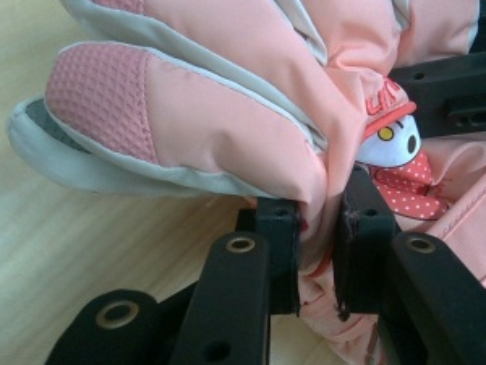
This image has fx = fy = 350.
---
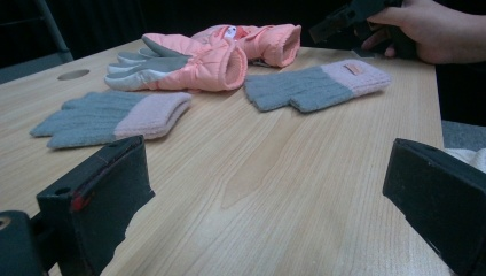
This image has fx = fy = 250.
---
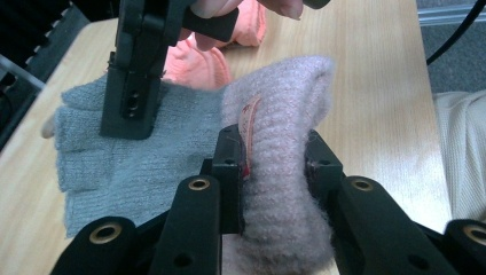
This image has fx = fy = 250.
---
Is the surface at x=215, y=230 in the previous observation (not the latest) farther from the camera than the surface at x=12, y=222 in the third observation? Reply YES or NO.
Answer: NO
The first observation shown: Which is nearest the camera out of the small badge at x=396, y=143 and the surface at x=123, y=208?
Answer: the small badge at x=396, y=143
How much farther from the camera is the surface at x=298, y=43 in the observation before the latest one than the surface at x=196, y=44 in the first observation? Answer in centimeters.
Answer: 31.7cm
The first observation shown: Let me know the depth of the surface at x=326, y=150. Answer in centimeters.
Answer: about 8.4cm
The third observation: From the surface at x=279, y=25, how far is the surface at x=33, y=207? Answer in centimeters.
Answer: about 41.7cm
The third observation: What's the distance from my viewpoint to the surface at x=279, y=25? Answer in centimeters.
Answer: about 35.3cm
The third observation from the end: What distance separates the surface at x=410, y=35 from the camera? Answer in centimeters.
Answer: about 8.4cm
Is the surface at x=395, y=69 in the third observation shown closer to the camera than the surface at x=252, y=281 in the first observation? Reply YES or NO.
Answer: NO
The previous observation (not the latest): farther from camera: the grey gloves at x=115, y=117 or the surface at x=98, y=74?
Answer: the surface at x=98, y=74
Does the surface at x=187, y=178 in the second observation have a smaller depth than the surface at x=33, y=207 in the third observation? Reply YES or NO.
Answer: YES
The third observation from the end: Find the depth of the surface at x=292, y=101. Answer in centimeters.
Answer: about 8.1cm
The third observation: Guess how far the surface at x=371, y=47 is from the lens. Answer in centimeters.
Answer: about 29.1cm
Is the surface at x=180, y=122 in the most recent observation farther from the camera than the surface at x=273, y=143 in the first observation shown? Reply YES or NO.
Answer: YES
